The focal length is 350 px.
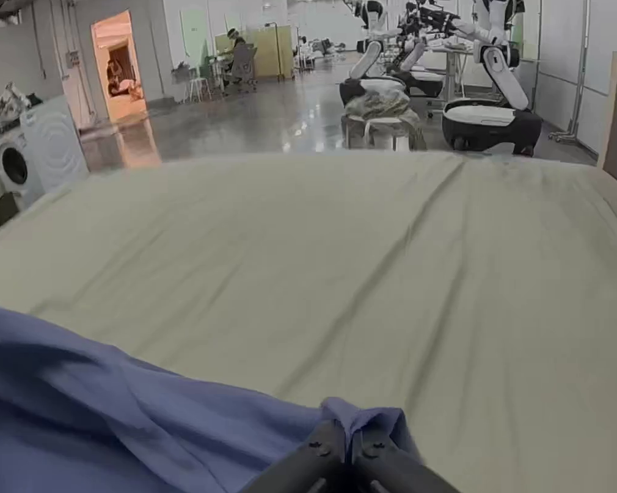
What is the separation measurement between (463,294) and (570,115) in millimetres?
3371

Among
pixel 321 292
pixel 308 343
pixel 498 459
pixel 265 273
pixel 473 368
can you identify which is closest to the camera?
pixel 498 459

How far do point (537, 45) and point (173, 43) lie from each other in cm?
652.0

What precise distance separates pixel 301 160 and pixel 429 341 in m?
0.706

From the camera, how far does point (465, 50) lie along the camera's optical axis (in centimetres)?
296.2

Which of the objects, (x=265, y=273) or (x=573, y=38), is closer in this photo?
(x=265, y=273)

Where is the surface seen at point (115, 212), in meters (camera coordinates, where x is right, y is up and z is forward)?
(-0.495, 0.095, 0.810)

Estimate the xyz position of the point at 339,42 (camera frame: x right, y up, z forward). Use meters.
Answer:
(0.574, 4.531, 6.888)

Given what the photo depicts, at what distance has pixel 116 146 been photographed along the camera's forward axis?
427.3 cm

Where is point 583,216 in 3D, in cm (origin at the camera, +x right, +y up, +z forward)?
(56.2, 7.7, 56.7)

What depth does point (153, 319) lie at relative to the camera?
1.470 ft

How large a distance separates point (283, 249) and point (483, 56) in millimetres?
2304

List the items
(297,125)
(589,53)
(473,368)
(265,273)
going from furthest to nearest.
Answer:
(297,125) → (589,53) → (265,273) → (473,368)

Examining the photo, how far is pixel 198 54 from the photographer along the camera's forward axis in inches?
272.31

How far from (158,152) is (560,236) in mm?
3771

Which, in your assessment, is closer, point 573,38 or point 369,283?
point 369,283

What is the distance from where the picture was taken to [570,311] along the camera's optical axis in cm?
36.4

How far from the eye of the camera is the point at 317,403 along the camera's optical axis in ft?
1.035

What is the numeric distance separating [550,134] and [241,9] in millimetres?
7038

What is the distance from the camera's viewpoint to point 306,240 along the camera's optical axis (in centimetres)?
58.1

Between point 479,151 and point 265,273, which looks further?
point 479,151

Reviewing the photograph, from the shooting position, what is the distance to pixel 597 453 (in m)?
0.206

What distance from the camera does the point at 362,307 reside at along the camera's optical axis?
42.6 cm
